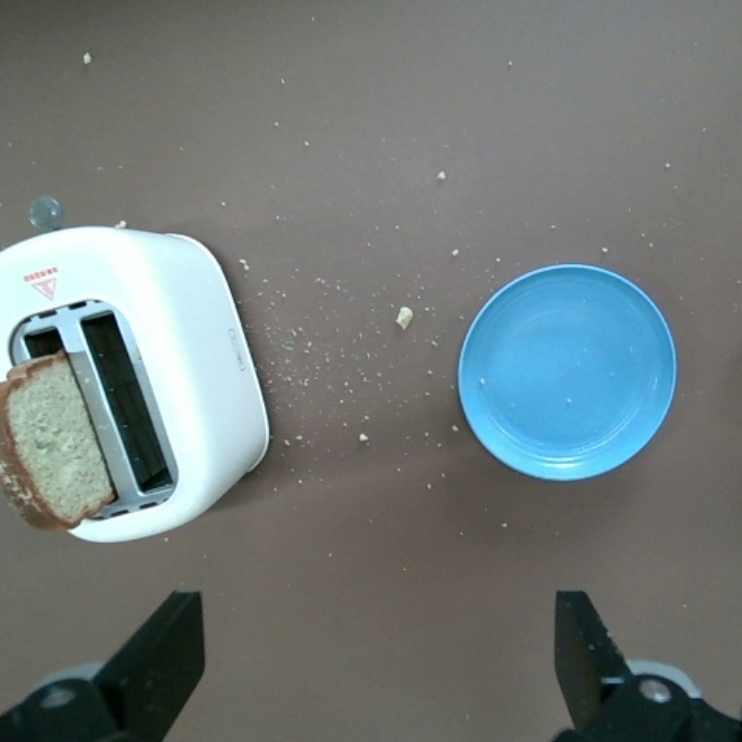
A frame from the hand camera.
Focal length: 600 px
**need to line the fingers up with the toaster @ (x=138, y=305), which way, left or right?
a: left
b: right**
a

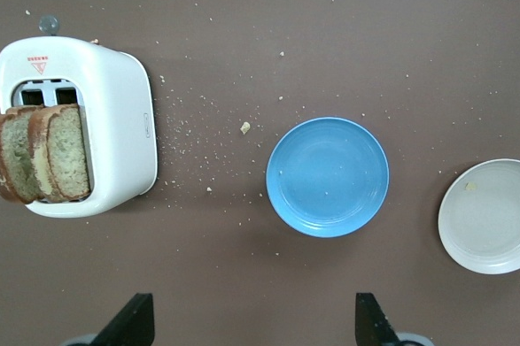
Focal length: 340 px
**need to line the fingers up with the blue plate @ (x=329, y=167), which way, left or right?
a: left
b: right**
b

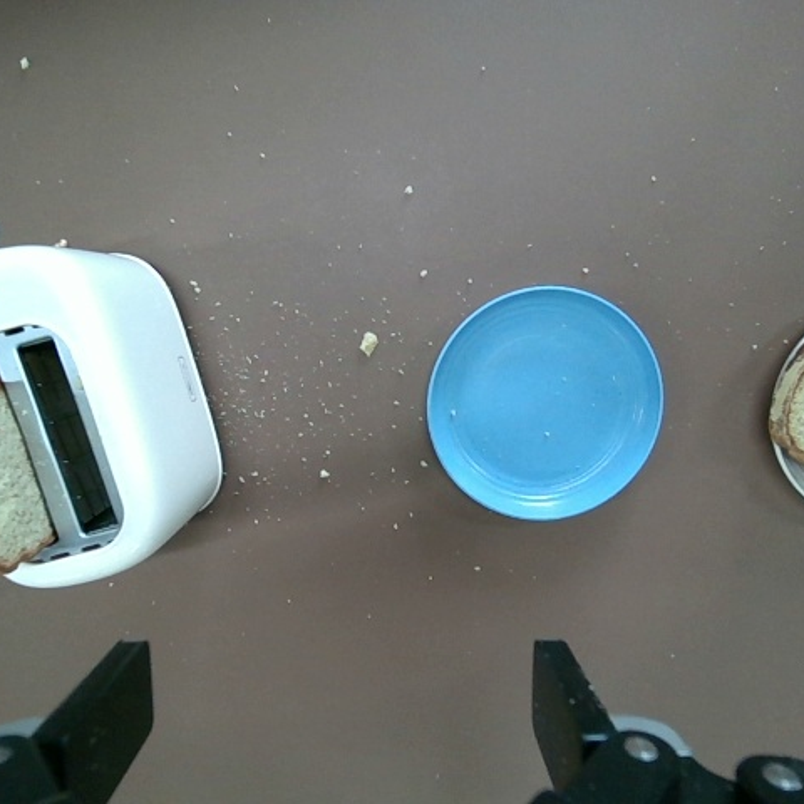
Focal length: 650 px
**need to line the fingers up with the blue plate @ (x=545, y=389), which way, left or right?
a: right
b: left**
a

